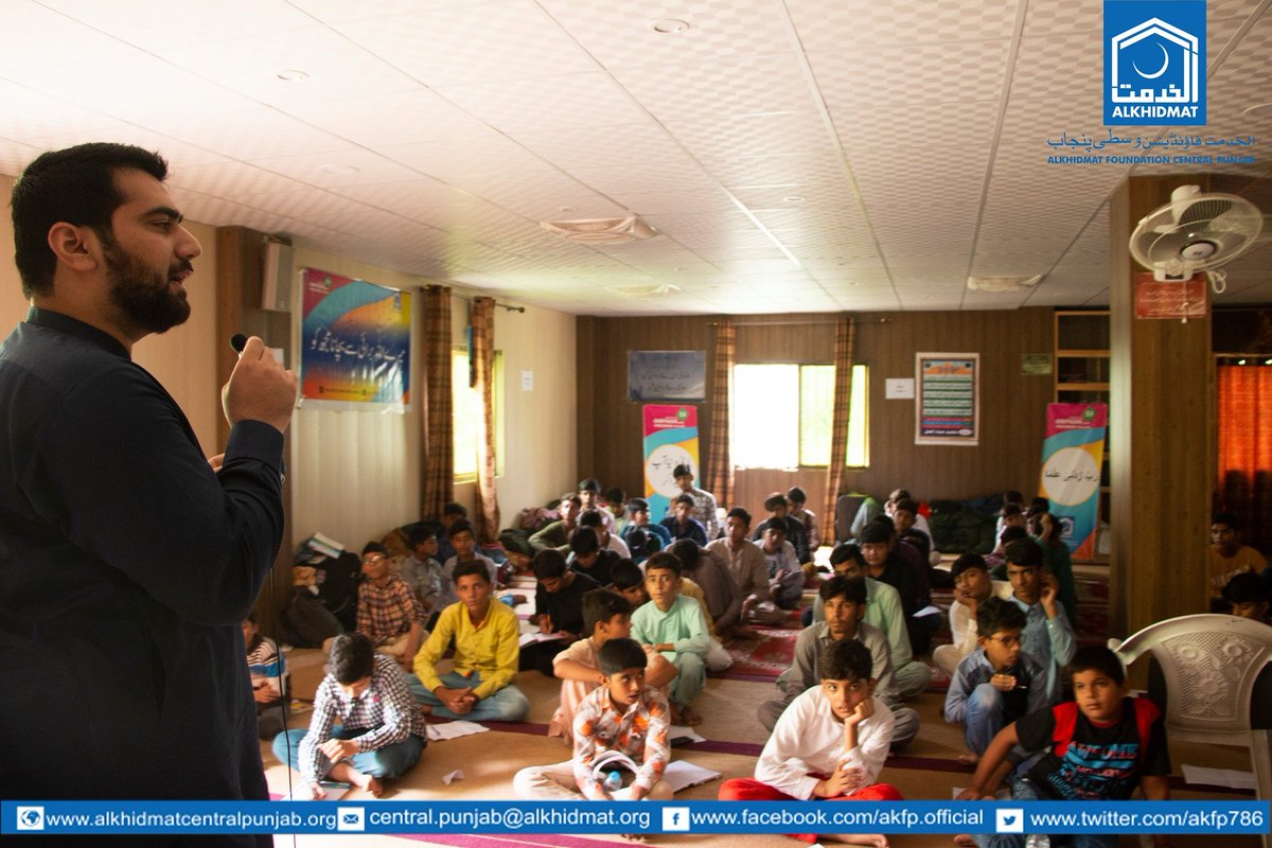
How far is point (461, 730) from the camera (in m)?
4.383
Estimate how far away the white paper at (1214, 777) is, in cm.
371.1
